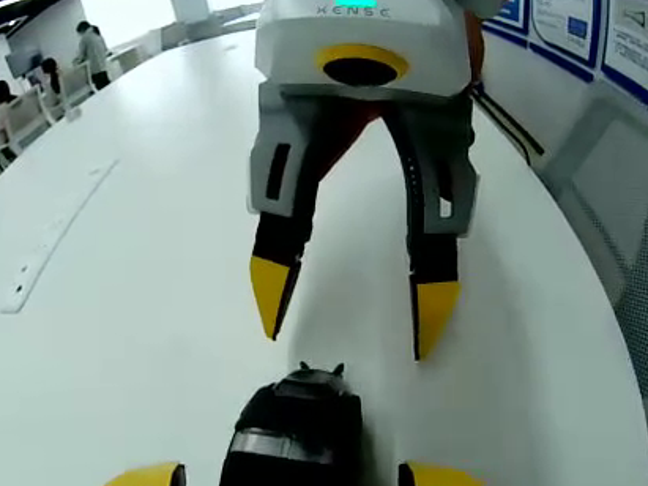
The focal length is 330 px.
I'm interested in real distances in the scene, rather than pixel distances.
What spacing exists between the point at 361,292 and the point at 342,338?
39 mm

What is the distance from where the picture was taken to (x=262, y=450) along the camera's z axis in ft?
0.284

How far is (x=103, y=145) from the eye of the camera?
523 mm

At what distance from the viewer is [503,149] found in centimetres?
38.8

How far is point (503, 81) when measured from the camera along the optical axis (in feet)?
7.679

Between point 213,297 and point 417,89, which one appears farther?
point 213,297

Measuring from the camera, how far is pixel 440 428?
0.159 metres

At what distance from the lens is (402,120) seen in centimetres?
14.4

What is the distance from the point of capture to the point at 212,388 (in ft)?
0.604

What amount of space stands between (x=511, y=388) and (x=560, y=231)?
18.8 cm

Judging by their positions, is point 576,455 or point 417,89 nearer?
point 417,89

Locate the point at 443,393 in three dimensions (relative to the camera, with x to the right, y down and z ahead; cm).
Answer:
(7.2, 8.6, 17.4)

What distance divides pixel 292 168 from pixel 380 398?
0.441 feet

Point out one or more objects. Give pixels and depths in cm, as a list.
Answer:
- case (292,463): 8.4 cm

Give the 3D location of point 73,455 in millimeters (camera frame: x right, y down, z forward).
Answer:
(-173, 135, 145)

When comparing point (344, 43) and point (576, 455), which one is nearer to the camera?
point (344, 43)

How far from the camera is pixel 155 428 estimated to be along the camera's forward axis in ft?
0.538

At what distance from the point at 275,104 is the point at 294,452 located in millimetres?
144
